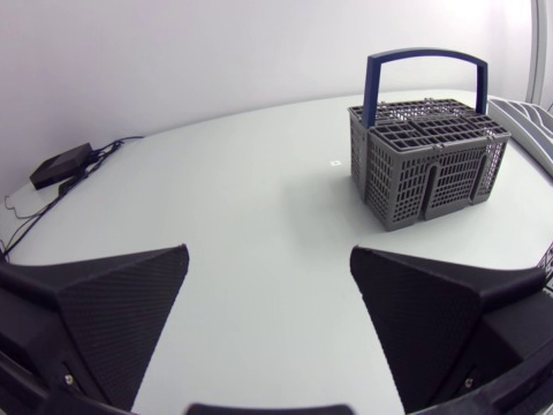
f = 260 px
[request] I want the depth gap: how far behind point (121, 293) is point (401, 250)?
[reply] 236 millimetres
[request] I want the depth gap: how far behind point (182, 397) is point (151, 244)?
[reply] 170 millimetres
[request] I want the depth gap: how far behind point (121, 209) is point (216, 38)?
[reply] 155 millimetres
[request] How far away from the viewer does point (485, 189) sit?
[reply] 303 millimetres
